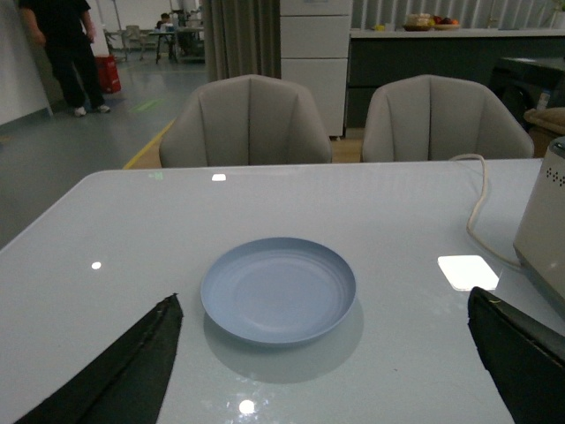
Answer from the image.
the plate @ (278, 288) depth estimate	18.6 inches.
point (444, 283) distance from lens	18.8 inches.
sensor-to-white counter @ (397, 222) distance	24.5 inches.
larger camera distance point (239, 99) or point (435, 264)	Point (239, 99).
closer: point (273, 314) or point (200, 407)	Point (200, 407).
